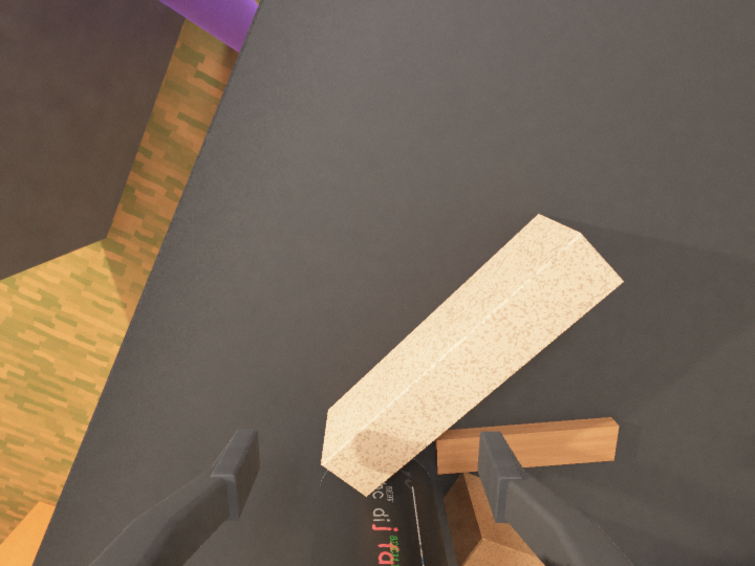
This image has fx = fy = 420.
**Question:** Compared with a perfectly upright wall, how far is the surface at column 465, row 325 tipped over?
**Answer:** 0°

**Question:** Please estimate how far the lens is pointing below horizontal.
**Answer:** 70°

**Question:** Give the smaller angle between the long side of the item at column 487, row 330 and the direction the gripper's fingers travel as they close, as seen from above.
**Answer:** 47°

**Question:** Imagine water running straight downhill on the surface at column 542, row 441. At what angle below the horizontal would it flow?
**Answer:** 0°

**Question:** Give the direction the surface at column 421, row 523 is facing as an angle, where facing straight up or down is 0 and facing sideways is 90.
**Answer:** 90°

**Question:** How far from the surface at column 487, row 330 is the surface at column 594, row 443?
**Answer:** 5 in

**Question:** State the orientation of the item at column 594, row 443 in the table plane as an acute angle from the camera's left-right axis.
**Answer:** 4°

